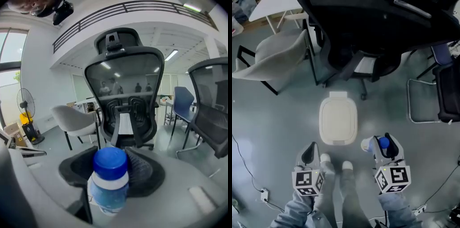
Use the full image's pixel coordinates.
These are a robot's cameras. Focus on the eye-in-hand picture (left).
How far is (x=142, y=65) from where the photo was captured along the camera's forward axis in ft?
1.003

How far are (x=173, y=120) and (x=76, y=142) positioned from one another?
90.02 inches

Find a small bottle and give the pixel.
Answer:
[108, 187]

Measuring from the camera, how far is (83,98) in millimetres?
3906

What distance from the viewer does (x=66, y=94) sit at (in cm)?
273.8

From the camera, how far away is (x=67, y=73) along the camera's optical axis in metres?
2.626

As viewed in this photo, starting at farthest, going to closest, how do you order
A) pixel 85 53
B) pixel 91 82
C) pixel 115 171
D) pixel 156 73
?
pixel 85 53, pixel 91 82, pixel 156 73, pixel 115 171

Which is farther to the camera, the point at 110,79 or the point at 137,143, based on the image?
the point at 137,143

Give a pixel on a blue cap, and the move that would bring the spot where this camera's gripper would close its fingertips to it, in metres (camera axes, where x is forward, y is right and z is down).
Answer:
(109, 163), offset (-0.030, 0.006, 0.013)

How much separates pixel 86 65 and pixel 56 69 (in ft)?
10.941

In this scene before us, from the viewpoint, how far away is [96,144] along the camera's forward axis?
1.069 meters

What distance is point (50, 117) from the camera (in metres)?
1.947

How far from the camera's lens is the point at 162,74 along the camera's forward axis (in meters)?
0.307

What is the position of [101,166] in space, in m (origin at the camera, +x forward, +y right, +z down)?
(0.073, -0.016, 0.068)

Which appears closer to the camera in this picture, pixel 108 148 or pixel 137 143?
pixel 108 148

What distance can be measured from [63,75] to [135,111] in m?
3.687

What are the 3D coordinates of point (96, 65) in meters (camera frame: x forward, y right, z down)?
(0.349, -0.108, -0.298)

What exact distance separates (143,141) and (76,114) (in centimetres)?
57.8

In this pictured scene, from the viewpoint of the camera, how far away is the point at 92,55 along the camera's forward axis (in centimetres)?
229.3
